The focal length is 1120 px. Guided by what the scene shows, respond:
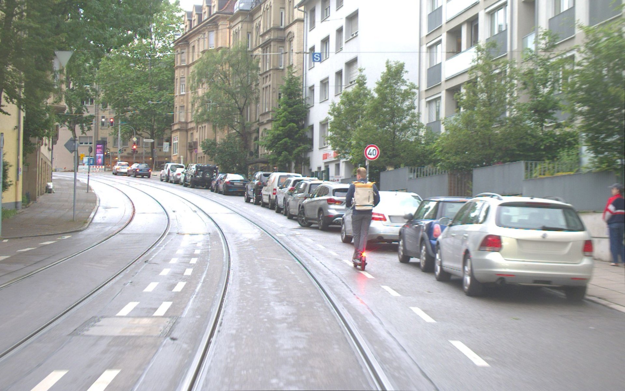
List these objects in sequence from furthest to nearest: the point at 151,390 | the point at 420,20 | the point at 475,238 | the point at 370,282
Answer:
the point at 420,20 → the point at 370,282 → the point at 475,238 → the point at 151,390

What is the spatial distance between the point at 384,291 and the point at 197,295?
114 inches

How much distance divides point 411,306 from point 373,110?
3506 cm

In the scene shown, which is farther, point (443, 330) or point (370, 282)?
point (370, 282)

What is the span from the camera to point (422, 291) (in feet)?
54.8

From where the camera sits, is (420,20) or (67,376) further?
(420,20)

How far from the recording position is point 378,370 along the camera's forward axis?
9.30 m

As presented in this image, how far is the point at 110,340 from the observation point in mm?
10716

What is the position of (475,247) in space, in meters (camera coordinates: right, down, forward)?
(2.43, 0.81, 16.43)

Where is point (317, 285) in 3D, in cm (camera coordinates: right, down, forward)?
(11, 144, 1723)

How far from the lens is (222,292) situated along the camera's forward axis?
15.8m

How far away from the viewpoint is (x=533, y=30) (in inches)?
1725

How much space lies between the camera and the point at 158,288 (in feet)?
53.3

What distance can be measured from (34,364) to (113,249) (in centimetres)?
1684

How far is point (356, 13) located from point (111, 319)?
192 feet

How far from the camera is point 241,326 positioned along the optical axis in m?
12.1

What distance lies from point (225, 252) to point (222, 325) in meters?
13.2

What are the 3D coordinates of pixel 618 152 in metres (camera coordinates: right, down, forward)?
(6.34, -0.81, 22.94)

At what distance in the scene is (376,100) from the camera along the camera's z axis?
5724 cm

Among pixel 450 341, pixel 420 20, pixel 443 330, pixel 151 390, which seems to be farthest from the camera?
pixel 420 20

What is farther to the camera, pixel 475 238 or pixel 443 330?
pixel 475 238

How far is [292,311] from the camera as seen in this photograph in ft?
43.8

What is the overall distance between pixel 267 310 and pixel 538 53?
80.2 ft
